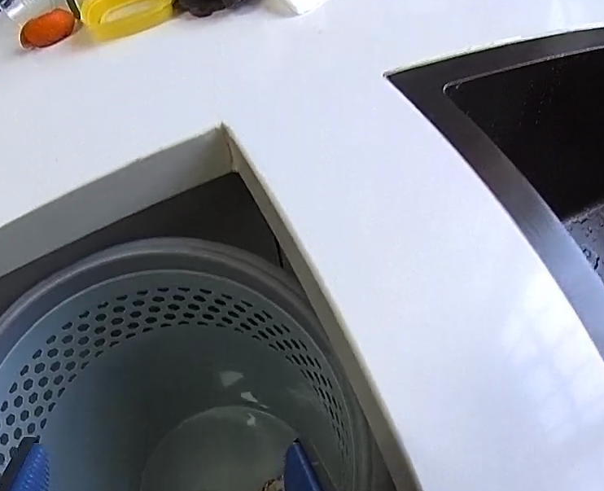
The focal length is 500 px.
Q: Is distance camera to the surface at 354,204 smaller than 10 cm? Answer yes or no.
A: no
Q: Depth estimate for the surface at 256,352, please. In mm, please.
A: 363 mm from the camera.
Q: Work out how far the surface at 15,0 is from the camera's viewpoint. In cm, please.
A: Roughly 42.1 cm from the viewpoint.
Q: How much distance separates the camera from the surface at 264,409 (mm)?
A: Estimated at 477 mm.
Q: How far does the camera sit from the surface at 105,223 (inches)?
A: It's about 10.7 in away.
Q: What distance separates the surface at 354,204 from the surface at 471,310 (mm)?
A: Just about 68 mm.
